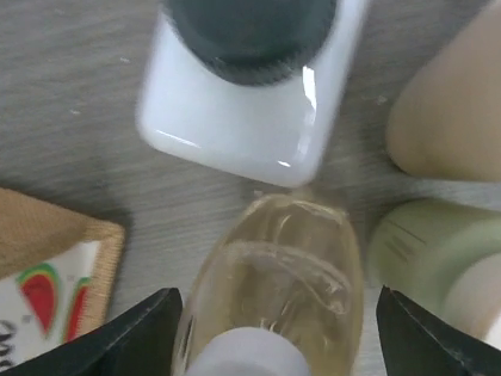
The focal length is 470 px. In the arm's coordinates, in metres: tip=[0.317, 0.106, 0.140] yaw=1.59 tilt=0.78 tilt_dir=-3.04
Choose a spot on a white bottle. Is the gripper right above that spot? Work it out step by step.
White bottle: at (257, 38)
Spot straight below the gripper: (278, 300)
Offset right in the picture: about 0.000 m
Offset up in the picture: about 0.063 m
Picture right, in the arm's axes = (cos(yaw), sin(yaw)) = (cos(1.59), sin(1.59)) = (-0.019, 1.000)
Picture up, in the arm's axes = (-sin(yaw), cos(yaw)) = (-1.000, -0.019)
Move = offset right * picture right + offset up * picture up = 0.000 * (-0.019, 1.000) + 0.063 * (-1.000, -0.019) = (-0.063, -0.001) m
Goal = tip + move = (0.317, 0.106) + (-0.063, -0.001) = (0.254, 0.105) m
Length of the move = sqrt((-0.063)^2 + (-0.001)^2) = 0.063 m
Lined up (within 0.02 m)? 0.063 >= 0.02, so no
